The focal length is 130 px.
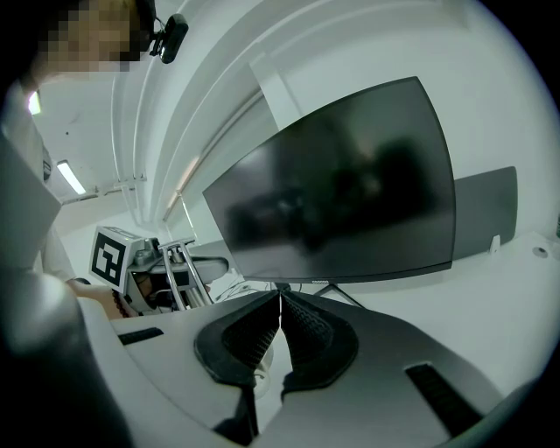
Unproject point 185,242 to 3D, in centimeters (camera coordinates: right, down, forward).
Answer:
(-13.8, 2.8, 16.6)

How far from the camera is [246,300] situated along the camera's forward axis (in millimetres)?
81

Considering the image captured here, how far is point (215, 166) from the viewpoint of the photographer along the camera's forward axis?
3.183 ft

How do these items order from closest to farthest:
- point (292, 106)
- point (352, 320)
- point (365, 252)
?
point (352, 320) < point (365, 252) < point (292, 106)

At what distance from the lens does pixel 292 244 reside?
0.307 m

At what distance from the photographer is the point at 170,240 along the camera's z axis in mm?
2628

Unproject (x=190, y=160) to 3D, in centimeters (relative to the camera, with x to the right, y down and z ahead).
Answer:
(-87.3, -60.9, 106.2)

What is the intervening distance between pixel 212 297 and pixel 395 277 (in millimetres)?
783

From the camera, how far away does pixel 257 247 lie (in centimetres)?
36.8

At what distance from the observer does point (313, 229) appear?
0.882 feet

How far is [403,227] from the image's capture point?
0.183m

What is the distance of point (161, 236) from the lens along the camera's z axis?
2552 mm

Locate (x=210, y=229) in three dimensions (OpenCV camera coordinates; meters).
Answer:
(-0.752, 0.065, 1.317)

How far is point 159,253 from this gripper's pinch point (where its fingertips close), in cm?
17.8

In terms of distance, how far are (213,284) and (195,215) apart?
40.33 inches

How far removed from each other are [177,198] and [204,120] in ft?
4.594

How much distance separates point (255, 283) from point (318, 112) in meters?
0.673

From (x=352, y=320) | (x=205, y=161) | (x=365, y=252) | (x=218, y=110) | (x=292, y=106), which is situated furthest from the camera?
(x=205, y=161)

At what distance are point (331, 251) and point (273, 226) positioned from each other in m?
0.143

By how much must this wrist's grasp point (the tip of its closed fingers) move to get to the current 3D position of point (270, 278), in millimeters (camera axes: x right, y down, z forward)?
(-24, 119, 288)

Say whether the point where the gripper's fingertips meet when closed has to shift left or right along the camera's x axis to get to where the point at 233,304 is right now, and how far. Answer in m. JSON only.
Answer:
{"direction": "left", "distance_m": 0.023}

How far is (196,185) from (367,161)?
1489 mm

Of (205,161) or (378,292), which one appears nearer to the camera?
(378,292)

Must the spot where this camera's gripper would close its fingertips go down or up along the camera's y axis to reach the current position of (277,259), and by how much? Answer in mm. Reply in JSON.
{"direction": "down", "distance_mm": 44}

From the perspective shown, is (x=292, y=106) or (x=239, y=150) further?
(x=239, y=150)

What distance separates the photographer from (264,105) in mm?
608

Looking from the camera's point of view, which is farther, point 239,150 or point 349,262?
point 239,150
